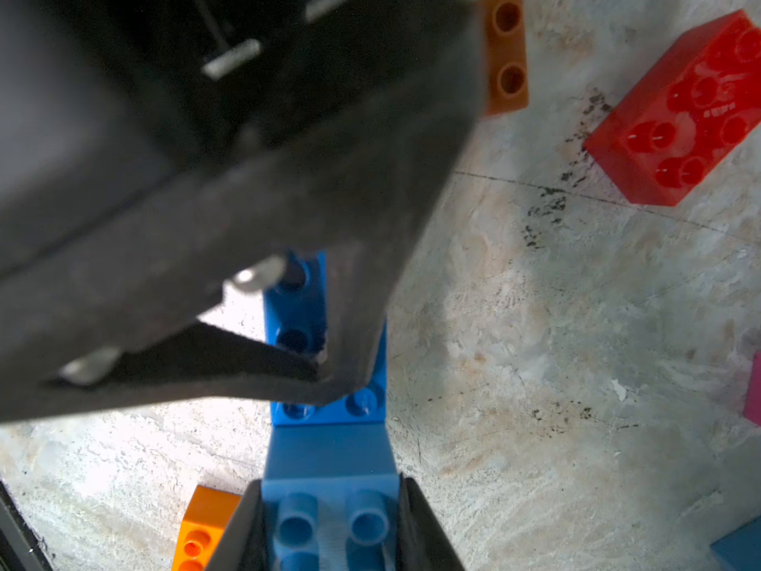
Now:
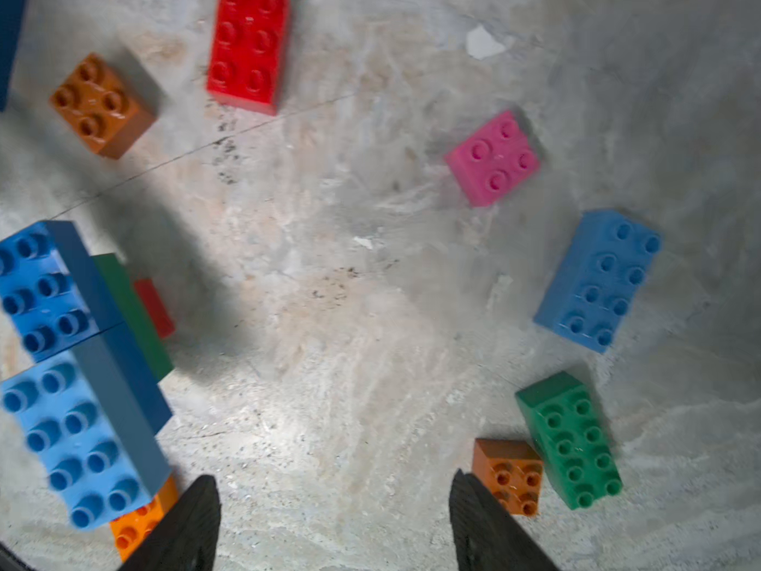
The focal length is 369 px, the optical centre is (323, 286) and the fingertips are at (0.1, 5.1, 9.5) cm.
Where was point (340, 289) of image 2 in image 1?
[563, 422]
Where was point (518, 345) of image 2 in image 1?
[681, 560]
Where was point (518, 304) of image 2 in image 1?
[709, 525]
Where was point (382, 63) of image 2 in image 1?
out of view
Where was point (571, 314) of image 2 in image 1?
out of view
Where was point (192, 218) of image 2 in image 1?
[462, 257]
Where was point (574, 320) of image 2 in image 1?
out of view
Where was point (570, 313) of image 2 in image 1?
out of view
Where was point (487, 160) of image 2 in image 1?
out of view
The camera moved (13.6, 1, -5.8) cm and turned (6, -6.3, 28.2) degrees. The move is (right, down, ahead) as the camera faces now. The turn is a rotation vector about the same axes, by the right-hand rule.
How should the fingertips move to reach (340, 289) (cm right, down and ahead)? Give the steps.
Same point in image 1: (563, 422)
Lens distortion: small
With the camera's turn undone = (563, 422) rotated by (-6, 6.3, -28.2) degrees = (684, 322)
Shift in x = 684 - 340 = 344 px
Pixels from centre = 684 - 323 = 361 px
Depth = (focal length * move right - pixels from centre * move ahead) / shift = (369 * 13.6 - 361 * (-5.8)) / 344 = (5018.4 - (-2093.8)) / 344 = 7112.2 / 344 = 20.7 cm
Right of the camera = (x - centre x) * depth / focal length = (340 - 323) * 20.7 / 369 = 1.0 cm
Down from the camera = (y - centre y) * depth / focal length = (289 - 286) * 20.7 / 369 = 0.2 cm
Offset = (right, down, depth) - fingertips = (1.0, 0.2, 20.7) - (0.1, 5.1, 9.5) = (0.9, -4.9, 11.2) cm
If I closed now, would that point be between the fingertips? no
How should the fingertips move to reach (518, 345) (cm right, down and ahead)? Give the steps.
Same point in image 1: (681, 560)
Lens distortion: small
With the camera's turn undone = (681, 560) rotated by (-6, 6.3, -28.2) degrees = (921, 404)
Shift in x = 921 - 518 = 403 px
Pixels from centre = 921 - 323 = 598 px
Depth = (focal length * move right - pixels from centre * move ahead) / shift = (369 * 13.6 - 598 * (-5.8)) / 403 = (5018.4 - (-3468.4)) / 403 = 8486.8 / 403 = 21.1 cm
Right of the camera ≈ 11.2 cm
Down from the camera ≈ 3.2 cm
Offset = (right, down, depth) - fingertips = (11.2, 3.2, 21.1) - (0.1, 5.1, 9.5) = (11.1, -1.9, 11.6) cm
If I closed now, would that point be between the fingertips? no
